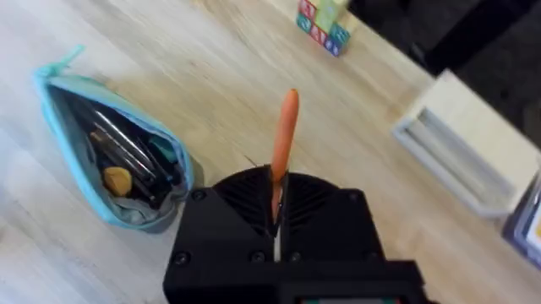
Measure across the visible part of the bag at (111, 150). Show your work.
Physical size ≈ 21.4 cm
Edge pixels: (34, 73), (174, 213)
Size in the image = √((174 − 34)² + (213 − 73)²) = 198 px
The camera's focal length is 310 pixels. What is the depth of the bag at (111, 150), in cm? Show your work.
Distance from the camera = focal length × physical size / size in the image = 310 × 21.4 / 198 = 33.5 cm
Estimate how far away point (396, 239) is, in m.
0.429
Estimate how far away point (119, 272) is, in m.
0.367
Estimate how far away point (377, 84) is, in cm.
50.2
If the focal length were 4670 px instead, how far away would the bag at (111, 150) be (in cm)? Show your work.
Distance from the camera = focal length × physical size / size in the image = 4670 × 21.4 / 198 = 504.7 cm
